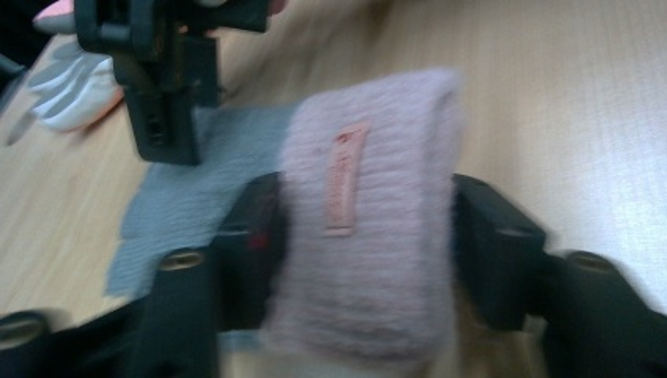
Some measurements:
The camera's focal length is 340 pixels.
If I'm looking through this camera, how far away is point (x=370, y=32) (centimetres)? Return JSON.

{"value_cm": 16.6}

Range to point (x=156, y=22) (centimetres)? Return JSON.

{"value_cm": 10.1}

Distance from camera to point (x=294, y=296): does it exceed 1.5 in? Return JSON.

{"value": true}

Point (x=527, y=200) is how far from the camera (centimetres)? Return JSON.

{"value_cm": 10.2}

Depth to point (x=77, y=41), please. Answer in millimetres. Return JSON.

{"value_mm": 97}

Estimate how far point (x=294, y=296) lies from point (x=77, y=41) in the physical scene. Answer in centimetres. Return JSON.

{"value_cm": 9.5}

